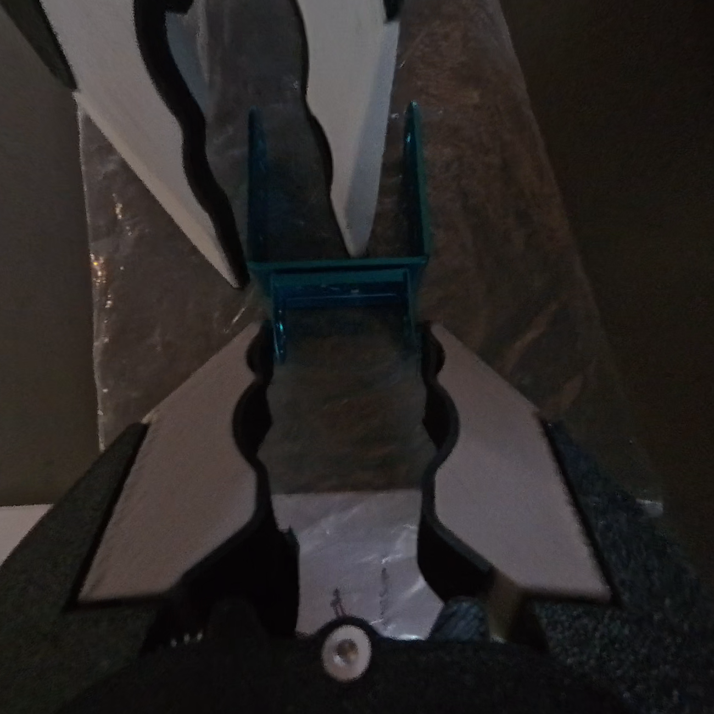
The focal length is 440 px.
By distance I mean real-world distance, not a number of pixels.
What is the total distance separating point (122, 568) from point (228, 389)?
1.71 inches

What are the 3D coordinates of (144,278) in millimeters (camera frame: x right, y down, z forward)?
(-78, -28, 161)

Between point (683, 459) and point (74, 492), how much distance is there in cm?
17.5

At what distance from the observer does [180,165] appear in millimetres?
116

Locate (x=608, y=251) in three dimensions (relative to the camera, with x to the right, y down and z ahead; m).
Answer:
(0.093, -0.039, 0.166)

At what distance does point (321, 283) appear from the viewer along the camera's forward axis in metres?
0.141

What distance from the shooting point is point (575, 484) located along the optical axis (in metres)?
0.078

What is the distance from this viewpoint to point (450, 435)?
0.092 metres

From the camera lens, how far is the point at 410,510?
14.4 cm

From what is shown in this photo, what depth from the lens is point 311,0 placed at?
98 mm

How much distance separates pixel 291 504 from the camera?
143 mm

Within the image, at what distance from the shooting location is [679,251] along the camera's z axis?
166 mm

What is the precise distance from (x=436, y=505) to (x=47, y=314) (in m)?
0.155

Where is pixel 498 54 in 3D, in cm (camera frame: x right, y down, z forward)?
(5.8, -12.4, 18.5)

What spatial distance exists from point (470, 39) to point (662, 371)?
0.152 metres

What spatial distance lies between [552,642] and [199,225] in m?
0.123

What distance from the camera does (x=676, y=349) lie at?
158 mm

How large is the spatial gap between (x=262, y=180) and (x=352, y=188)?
0.056 metres
